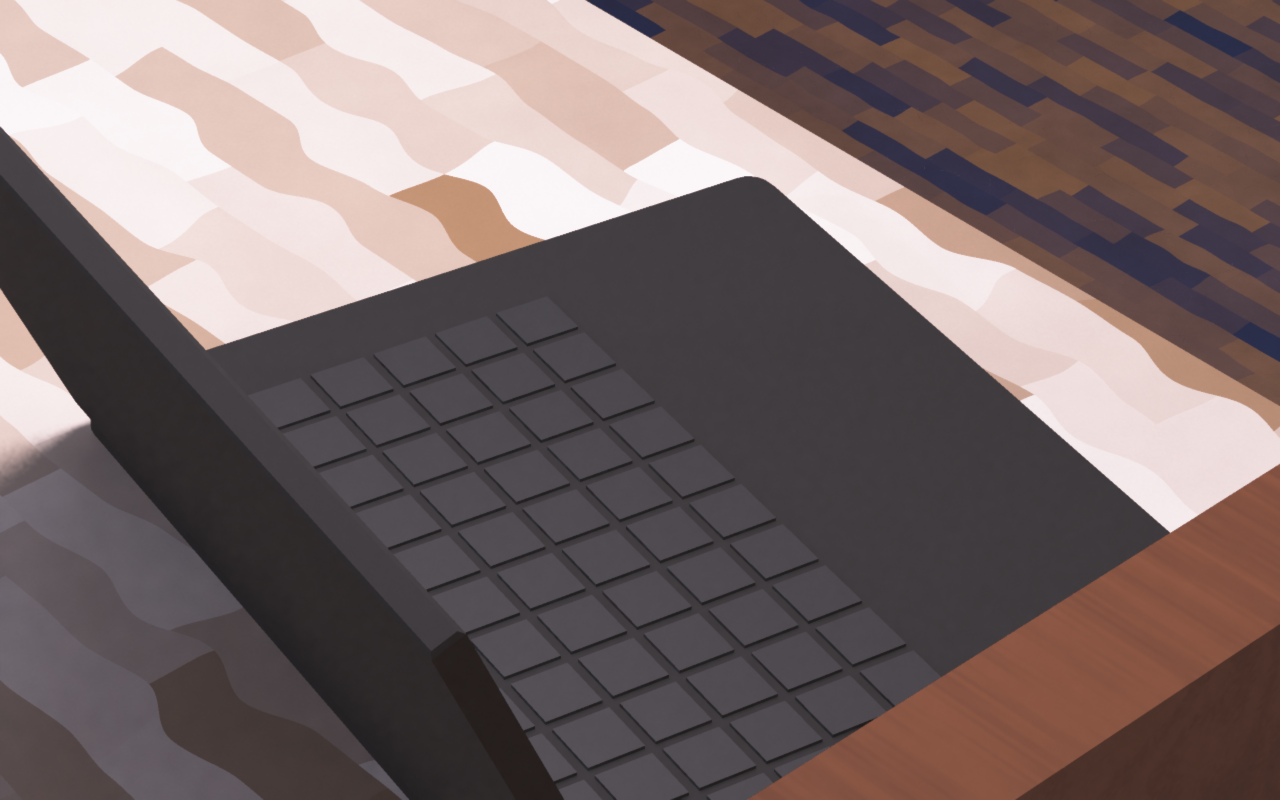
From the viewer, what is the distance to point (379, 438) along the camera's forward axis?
1.118 metres

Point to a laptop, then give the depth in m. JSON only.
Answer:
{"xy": [588, 491], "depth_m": 1.106}

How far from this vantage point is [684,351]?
1156 millimetres

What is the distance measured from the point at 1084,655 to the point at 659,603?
56.3 cm

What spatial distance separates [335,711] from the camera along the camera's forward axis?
1047mm

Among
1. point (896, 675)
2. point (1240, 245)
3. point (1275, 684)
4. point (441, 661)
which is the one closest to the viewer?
point (1275, 684)

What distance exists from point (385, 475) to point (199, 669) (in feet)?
0.254

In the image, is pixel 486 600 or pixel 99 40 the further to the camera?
pixel 99 40

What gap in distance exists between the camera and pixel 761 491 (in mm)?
1109

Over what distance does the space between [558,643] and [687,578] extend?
0.134ft

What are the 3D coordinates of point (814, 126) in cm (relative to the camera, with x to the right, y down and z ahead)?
(12.1, -19.0, 300.5)

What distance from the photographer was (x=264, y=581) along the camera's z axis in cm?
98.9

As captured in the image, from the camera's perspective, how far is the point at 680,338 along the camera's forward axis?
1161 millimetres

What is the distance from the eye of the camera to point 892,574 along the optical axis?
1.084 m

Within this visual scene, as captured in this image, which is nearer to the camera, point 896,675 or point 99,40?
point 896,675

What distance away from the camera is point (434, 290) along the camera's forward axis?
1.174 meters

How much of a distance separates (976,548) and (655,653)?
9.3 centimetres

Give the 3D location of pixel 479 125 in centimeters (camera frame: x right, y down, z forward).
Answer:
(-4.7, -8.0, 126.2)
